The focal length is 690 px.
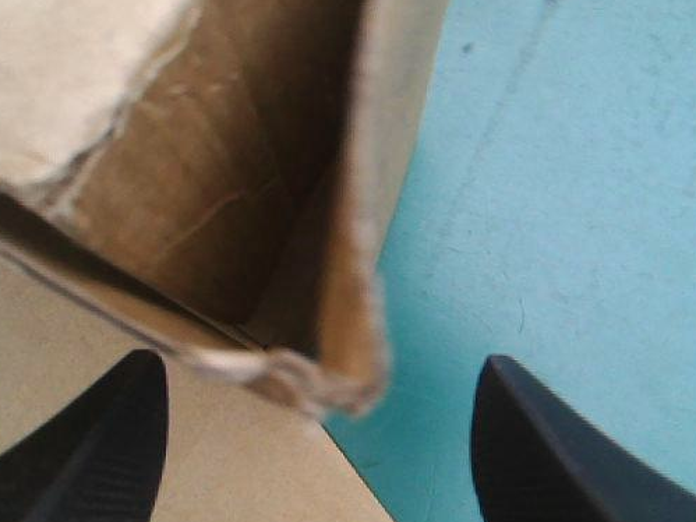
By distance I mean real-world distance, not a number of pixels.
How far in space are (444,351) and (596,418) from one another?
5.6cm

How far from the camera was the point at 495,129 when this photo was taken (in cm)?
25.8

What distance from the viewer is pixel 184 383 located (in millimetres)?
257

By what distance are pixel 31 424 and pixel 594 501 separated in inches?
9.20

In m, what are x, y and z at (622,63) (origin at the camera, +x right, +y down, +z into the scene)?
(0.101, -0.073, 0.257)

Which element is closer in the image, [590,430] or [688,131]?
[590,430]

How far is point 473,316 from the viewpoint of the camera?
25.4 cm

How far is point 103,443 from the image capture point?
90 mm

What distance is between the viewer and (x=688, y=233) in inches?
9.89

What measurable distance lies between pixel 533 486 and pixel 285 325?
0.157m

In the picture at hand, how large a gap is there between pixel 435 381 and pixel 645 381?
7.1cm

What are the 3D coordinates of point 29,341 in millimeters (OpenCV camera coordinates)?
(-121, 31, 261)

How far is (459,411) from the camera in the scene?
0.251m

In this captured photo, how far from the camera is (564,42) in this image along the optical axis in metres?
0.259

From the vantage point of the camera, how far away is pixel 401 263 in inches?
10.08

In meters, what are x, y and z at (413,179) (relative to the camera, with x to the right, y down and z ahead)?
(0.025, -0.031, 0.259)

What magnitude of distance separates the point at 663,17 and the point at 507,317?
125 millimetres

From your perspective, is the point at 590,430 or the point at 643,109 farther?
the point at 643,109

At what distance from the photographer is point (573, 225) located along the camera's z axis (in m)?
0.254

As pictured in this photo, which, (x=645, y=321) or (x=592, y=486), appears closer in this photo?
(x=592, y=486)
